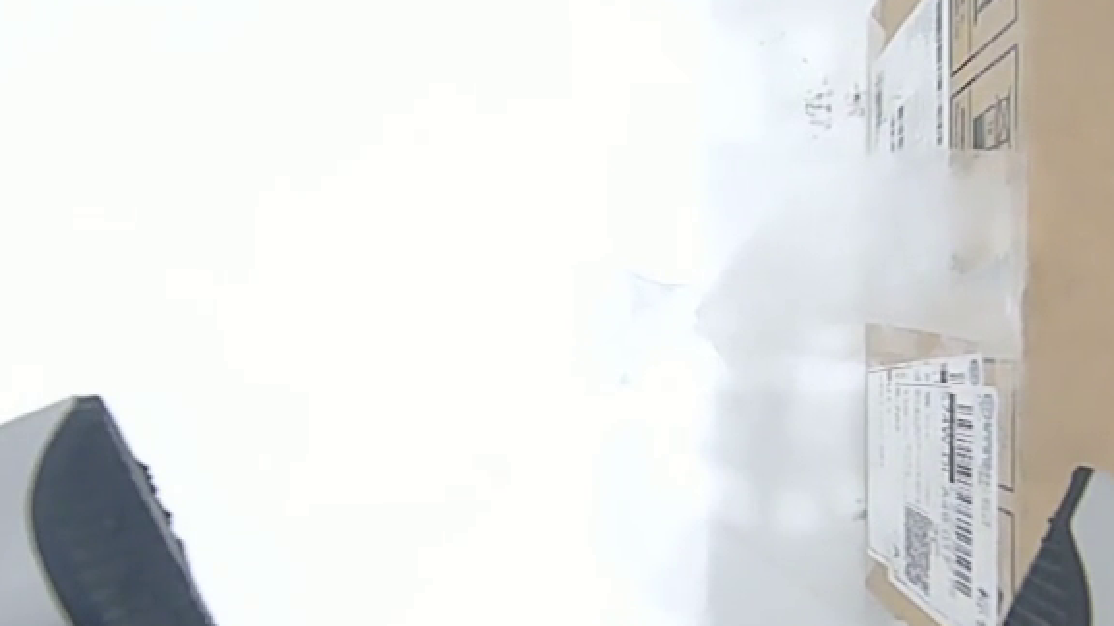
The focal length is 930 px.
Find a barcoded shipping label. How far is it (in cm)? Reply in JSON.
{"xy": [935, 420], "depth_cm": 29.1}
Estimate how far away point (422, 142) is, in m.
0.381
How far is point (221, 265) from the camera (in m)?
0.388
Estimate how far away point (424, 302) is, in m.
0.387
